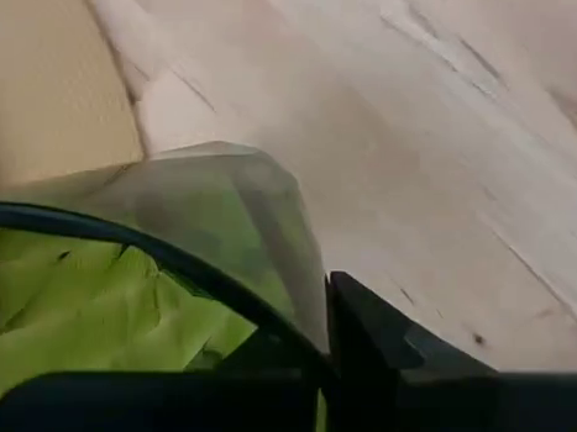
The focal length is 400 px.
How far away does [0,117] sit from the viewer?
21.6cm

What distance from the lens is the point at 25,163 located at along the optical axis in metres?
0.22

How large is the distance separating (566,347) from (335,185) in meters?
0.13

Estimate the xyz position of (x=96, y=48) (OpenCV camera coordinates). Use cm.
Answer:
(-9.4, -8.2, 19.5)

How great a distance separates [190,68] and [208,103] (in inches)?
0.70

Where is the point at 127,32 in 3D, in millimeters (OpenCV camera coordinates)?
(-77, -88, 191)

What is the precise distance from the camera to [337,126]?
18.1 cm

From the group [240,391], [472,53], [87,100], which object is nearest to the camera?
[240,391]

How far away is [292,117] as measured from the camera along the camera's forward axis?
0.18 m

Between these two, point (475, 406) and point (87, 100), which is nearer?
point (475, 406)

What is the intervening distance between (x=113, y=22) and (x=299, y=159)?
11.1 centimetres

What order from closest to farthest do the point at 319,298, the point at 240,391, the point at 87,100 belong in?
the point at 240,391 → the point at 319,298 → the point at 87,100

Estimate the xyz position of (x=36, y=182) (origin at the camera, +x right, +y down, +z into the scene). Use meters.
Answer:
(-0.141, -0.019, 0.221)

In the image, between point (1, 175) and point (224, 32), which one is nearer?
point (224, 32)

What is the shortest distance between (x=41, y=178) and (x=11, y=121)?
3.4cm

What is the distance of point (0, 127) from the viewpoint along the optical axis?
0.715 feet

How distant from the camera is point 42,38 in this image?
19.9 cm

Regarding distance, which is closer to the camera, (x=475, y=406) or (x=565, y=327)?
(x=475, y=406)

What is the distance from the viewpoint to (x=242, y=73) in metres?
0.18

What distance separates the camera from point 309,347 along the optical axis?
0.07 meters

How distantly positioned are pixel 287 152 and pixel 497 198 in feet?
0.31

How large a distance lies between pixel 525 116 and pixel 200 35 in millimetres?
146

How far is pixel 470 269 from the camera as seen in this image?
7.30 inches
